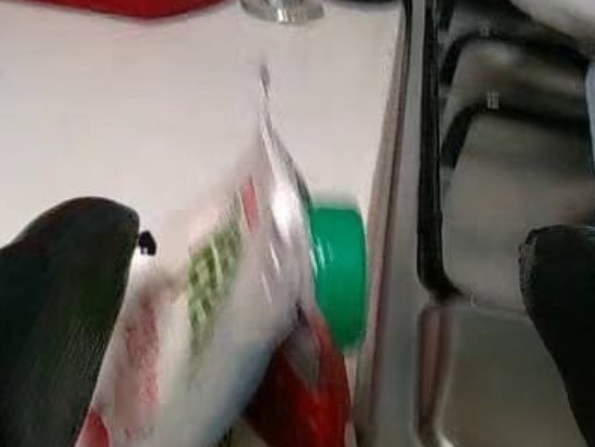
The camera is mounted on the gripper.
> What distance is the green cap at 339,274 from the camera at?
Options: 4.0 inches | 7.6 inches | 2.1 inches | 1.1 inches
4.0 inches
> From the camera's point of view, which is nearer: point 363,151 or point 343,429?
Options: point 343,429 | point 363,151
point 343,429
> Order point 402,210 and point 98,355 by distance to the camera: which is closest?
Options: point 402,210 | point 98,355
point 98,355
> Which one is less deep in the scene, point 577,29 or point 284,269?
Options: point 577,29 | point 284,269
point 284,269
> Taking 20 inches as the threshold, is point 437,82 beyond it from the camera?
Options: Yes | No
No
